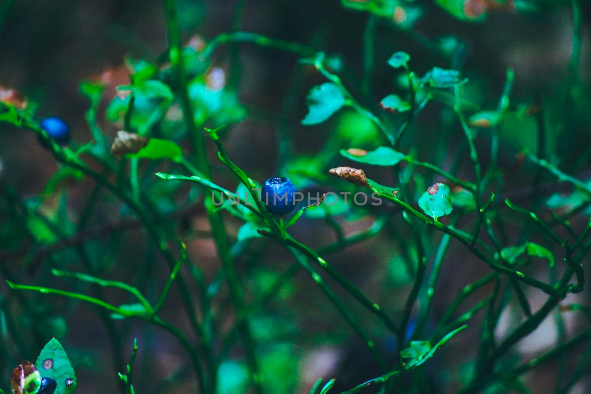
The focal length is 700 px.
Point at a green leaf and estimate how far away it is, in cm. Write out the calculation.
Pixel: (424, 350)
Edges: (405, 361), (466, 326)
Apparent size = √((466 − 405)² + (361 − 326)²) = 70 px
Real size ≈ 1.4 cm
Distance = focal length × real size ÷ apparent size = 700 × 1.4 ÷ 70 = 14.0 cm
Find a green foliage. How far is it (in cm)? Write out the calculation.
Pixel: (376, 156)
Edges: (340, 153), (405, 157)
Apparent size = √((405 − 340)² + (157 − 153)²) = 65 px
Real size ≈ 1.4 cm
Distance = focal length × real size ÷ apparent size = 700 × 1.4 ÷ 65 = 15.1 cm
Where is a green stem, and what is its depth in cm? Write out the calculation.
Pixel: (474, 249)
Edges: (373, 189), (559, 295)
Apparent size = √((559 − 373)² + (295 − 189)²) = 214 px
Real size ≈ 4.0 cm
Distance = focal length × real size ÷ apparent size = 700 × 4.0 ÷ 214 = 13.1 cm
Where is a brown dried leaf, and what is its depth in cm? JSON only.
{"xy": [350, 175], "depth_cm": 12.7}
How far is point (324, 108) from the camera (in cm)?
16.3
